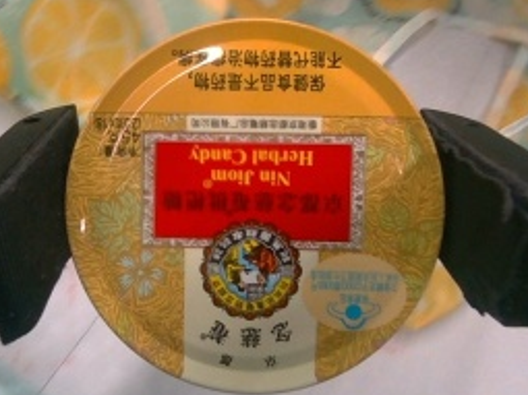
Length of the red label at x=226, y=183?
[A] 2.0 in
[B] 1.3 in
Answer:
[B]
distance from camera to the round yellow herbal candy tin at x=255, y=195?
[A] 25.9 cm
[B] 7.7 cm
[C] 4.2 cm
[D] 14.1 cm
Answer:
[B]
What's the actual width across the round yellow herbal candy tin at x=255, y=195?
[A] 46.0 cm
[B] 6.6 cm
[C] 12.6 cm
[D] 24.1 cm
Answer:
[B]
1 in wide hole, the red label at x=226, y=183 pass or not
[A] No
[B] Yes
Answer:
[B]
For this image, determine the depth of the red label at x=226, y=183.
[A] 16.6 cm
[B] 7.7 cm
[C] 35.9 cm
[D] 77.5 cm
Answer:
[B]
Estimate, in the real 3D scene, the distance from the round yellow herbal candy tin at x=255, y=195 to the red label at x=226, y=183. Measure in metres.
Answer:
0.005 m.
